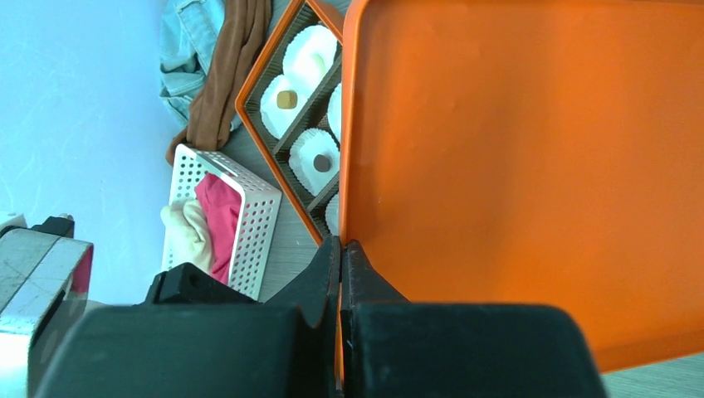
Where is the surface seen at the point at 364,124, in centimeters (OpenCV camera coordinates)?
(0.7, -3.0, 13.9)

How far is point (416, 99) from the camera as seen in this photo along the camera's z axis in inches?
5.53

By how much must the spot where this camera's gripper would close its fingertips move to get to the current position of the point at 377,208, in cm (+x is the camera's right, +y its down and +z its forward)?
(1.5, -1.6, 0.1)

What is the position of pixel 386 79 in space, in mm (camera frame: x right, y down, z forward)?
(15, -47, 136)

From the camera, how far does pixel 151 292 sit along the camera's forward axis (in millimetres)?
165

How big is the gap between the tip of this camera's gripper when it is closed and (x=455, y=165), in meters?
0.060

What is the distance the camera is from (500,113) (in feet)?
0.492

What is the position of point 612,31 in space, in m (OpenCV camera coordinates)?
(0.112, -0.073, 0.150)

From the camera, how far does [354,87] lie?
132 mm

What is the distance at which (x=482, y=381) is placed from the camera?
29 mm

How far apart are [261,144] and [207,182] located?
0.147m

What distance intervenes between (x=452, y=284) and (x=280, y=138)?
43.9cm

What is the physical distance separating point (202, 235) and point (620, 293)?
0.537 m

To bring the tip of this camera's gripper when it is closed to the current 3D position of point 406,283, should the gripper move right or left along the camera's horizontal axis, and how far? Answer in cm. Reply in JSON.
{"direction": "right", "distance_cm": 3.0}

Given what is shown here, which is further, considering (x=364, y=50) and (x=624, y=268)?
(x=624, y=268)

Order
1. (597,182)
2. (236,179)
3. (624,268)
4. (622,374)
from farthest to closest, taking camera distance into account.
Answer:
(236,179), (622,374), (624,268), (597,182)

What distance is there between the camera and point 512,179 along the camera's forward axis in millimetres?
161

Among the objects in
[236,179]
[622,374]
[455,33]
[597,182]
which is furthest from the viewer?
[236,179]

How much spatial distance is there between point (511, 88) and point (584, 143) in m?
0.048

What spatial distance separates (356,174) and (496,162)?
0.208 feet

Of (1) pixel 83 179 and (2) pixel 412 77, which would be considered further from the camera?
(1) pixel 83 179

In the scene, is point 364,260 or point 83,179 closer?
point 364,260

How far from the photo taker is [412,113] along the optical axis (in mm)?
142

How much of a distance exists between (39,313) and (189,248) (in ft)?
1.663

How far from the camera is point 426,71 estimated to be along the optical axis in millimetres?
138

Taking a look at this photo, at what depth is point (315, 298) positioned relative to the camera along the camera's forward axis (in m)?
0.084

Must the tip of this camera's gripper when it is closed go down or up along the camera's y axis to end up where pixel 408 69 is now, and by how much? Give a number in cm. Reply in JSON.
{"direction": "up", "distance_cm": 6.9}
